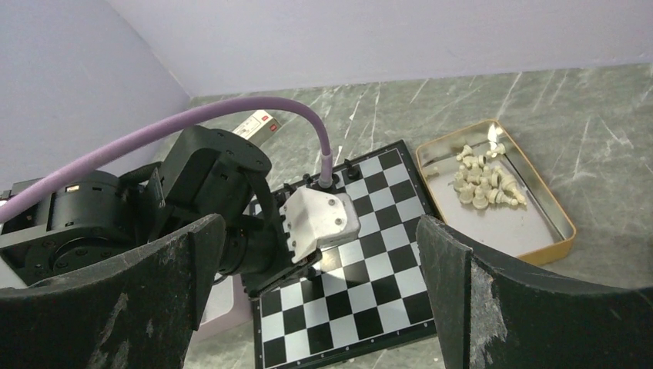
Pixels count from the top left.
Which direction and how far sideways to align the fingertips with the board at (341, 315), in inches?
Right 0.7 in.

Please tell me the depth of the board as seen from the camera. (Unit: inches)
16.2 in.

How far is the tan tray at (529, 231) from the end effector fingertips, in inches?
13.8 in.

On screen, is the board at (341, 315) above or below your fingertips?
Below.

